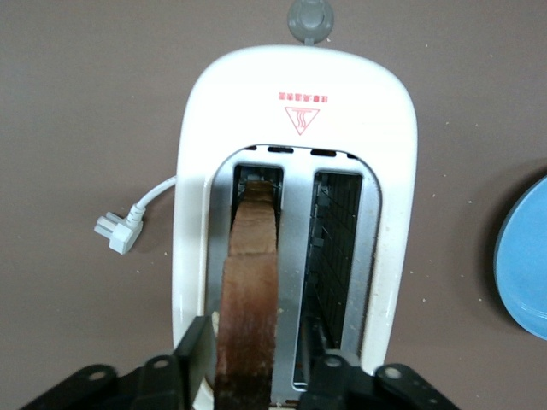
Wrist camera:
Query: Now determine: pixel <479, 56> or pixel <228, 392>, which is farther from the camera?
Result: pixel <479, 56>
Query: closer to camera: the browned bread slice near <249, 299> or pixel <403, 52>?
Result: The closer one is the browned bread slice near <249, 299>.
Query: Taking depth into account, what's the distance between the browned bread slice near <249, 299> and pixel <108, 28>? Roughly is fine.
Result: roughly 0.30 metres
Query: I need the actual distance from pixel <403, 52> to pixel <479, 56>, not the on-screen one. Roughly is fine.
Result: Best guess: 0.07 metres.
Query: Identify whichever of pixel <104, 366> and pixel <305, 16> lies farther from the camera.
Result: Pixel <305, 16> is deeper.
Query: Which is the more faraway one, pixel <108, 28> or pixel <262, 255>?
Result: It's pixel <108, 28>.
